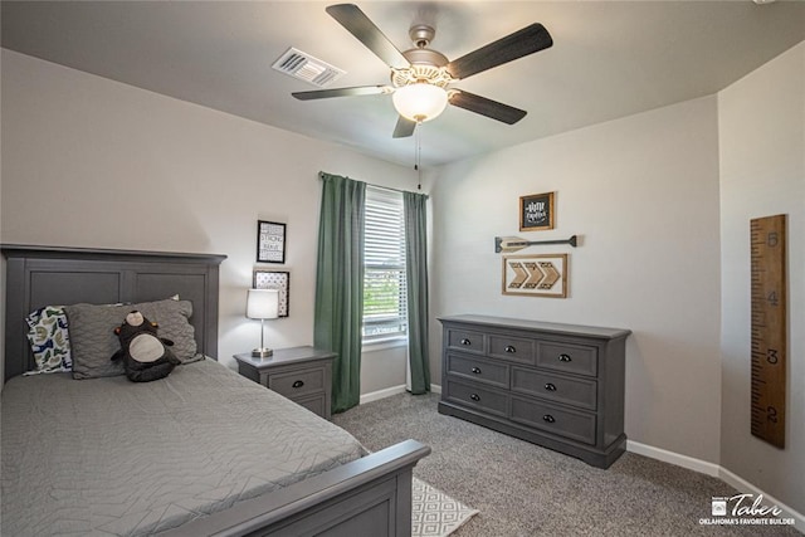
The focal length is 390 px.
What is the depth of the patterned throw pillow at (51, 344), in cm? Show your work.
Opposite edges: (46, 306), (50, 373)
Real span ~ 37.5 cm
Span in the image = sqrt((50 - 46)**2 + (373 - 306)**2) = 67 px
Distance from the camera = focal length * real span / span in the image = 390 * 37.5 / 67 = 218.3 cm
